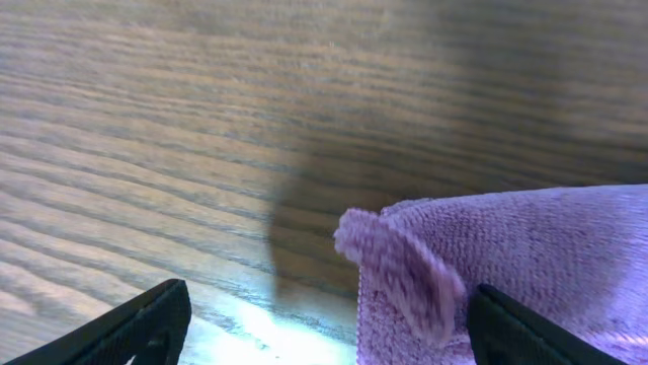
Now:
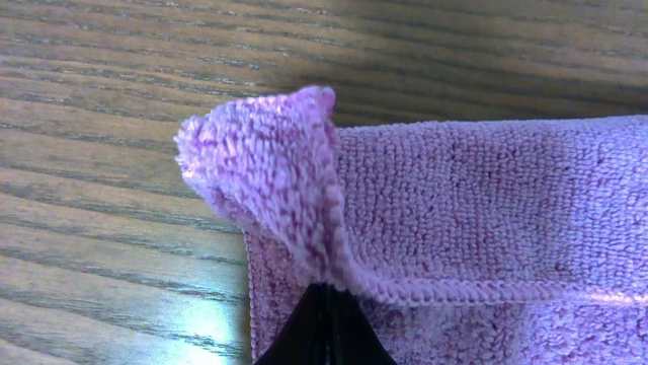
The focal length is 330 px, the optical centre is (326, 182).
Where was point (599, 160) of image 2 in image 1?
out of view
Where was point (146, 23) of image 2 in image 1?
[285, 78]
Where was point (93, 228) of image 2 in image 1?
[238, 228]
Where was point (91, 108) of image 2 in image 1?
[242, 139]
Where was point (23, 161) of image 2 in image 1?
[193, 175]
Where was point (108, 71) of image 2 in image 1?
[256, 112]
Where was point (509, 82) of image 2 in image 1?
[576, 135]
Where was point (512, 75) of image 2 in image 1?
[580, 129]
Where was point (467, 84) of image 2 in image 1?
[538, 135]
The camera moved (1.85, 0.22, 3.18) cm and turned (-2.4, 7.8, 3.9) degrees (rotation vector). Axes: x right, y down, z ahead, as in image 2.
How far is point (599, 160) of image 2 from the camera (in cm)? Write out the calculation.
Same point in image 1: out of view, so can't triangulate
Estimated depth ≈ 8.5 cm
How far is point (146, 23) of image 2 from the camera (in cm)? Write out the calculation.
Same point in image 1: (285, 78)
Lens distortion: small
With the camera's turn undone = (285, 78) rotated by (2.4, -7.8, -3.9) degrees = (230, 64)
Shift in x = 230 - 146 = 84 px
Pixels from centre = 230 - 326 = -96 px
Depth = (focal length × move right - pixels from centre × move ahead) / shift = (330 × 1.85 - (-96) × 3.18) / 84 = (610.5 - (-305.28)) / 84 = 915.78 / 84 = 10.9 cm
